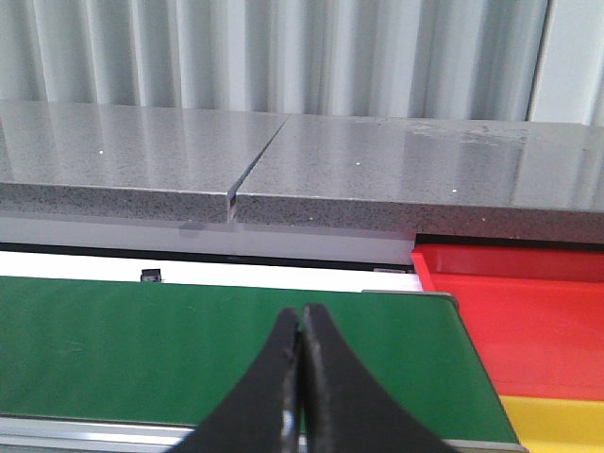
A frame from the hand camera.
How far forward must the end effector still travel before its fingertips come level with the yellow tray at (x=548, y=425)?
163 mm
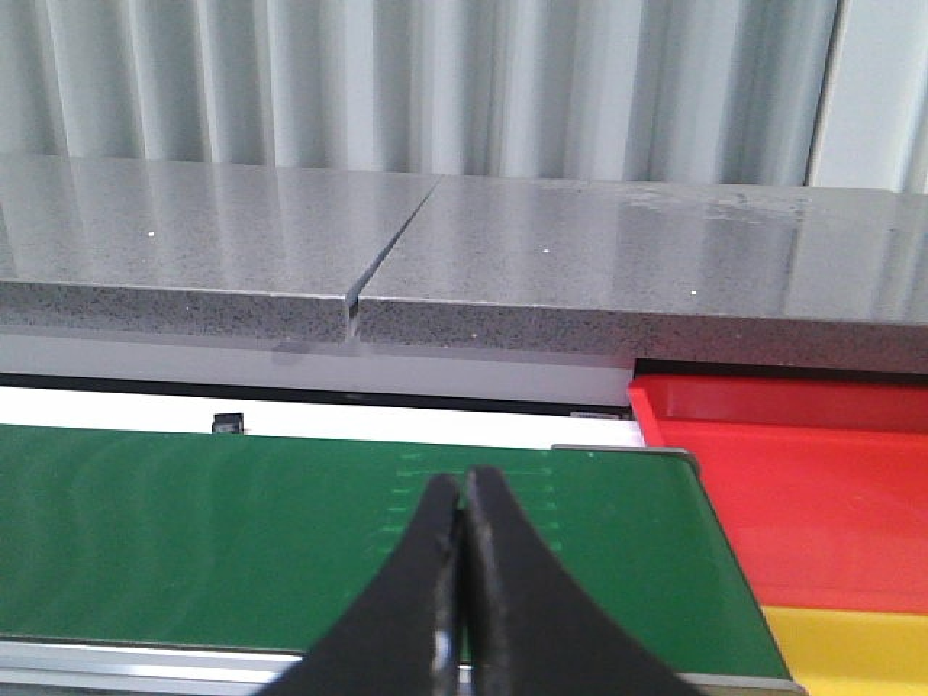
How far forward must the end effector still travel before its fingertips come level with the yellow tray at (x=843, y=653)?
163 mm
